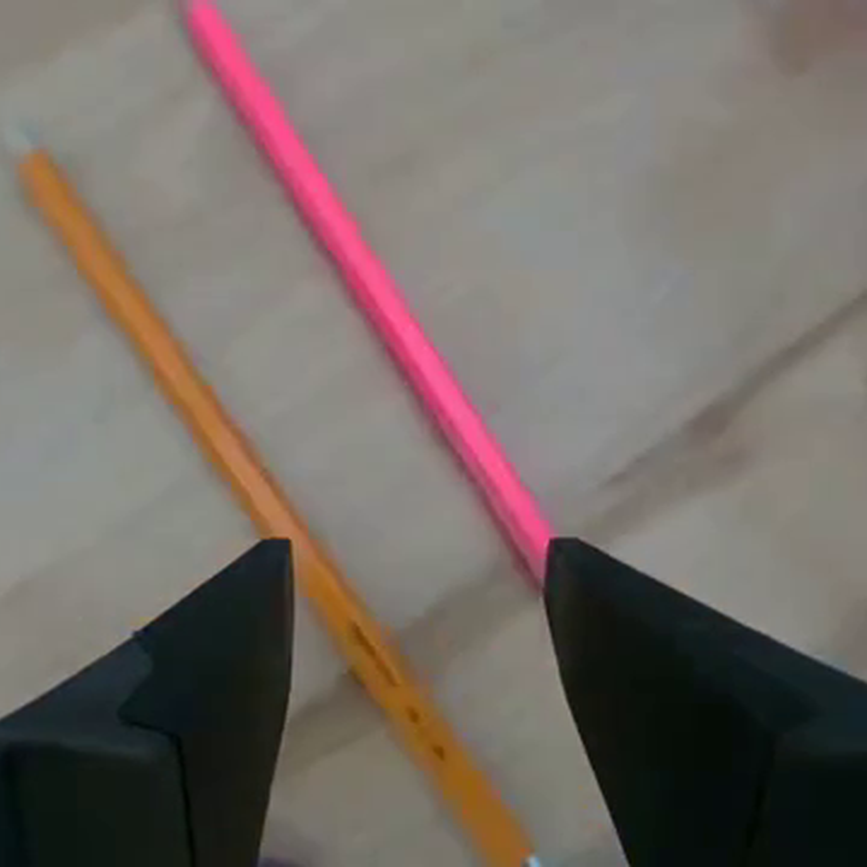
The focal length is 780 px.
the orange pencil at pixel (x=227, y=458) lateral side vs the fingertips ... left
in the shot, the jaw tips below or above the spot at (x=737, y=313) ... below
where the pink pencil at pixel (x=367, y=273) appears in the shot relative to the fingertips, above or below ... above
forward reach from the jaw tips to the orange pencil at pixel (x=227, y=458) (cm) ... 3
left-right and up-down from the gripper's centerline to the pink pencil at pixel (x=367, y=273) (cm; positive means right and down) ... (-1, -3)
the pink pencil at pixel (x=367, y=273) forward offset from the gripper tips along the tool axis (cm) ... 6
